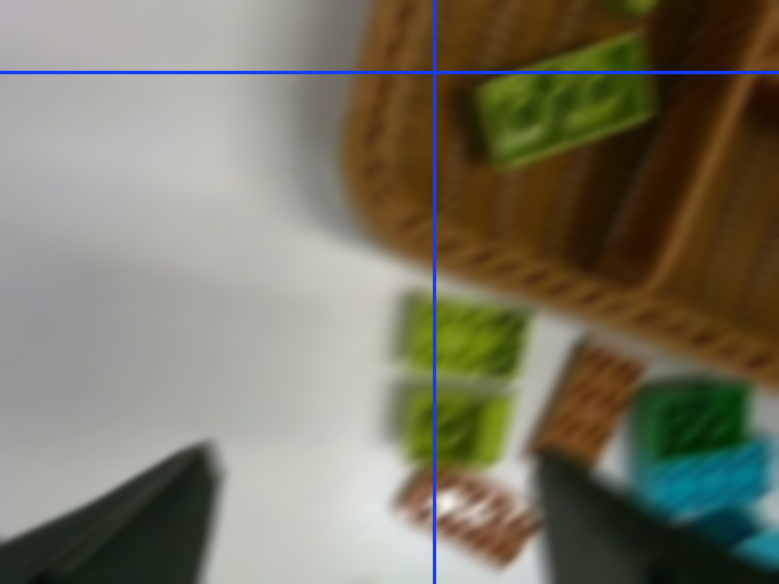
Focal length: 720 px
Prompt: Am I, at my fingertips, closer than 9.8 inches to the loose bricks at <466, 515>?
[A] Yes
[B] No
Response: A

